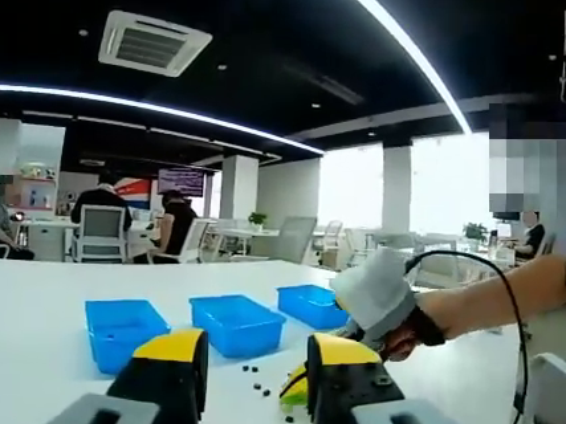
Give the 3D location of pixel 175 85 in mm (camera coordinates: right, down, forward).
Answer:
(-1345, -1639, 3153)

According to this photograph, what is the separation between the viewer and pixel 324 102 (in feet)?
12.580

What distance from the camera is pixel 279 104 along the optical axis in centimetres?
388.4

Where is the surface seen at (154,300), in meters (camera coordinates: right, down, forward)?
(-0.313, 0.222, 0.619)

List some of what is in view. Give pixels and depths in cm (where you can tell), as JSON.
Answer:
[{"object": "bins", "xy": [236, 322]}, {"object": "cable", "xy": [468, 255]}, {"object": "scattered resistors", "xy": [255, 369], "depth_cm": 36.4}]

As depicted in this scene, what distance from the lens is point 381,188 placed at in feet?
15.427

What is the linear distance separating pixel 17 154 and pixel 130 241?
230.4 centimetres

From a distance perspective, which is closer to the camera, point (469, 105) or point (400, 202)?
point (469, 105)

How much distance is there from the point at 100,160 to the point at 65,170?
2.396 ft

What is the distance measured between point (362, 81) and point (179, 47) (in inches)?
86.53

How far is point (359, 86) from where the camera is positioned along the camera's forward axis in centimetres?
330.5

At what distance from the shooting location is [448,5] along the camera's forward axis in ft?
5.209

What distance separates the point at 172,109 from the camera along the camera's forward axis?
3.729 m

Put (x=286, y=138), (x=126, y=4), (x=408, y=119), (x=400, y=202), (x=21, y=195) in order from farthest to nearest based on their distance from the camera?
(x=286, y=138) → (x=400, y=202) → (x=408, y=119) → (x=21, y=195) → (x=126, y=4)

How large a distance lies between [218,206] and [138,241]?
2.565m

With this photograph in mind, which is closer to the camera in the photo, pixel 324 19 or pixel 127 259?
pixel 324 19

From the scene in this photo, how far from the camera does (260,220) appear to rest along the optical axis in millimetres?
4486

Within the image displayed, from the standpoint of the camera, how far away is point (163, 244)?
2.283 m
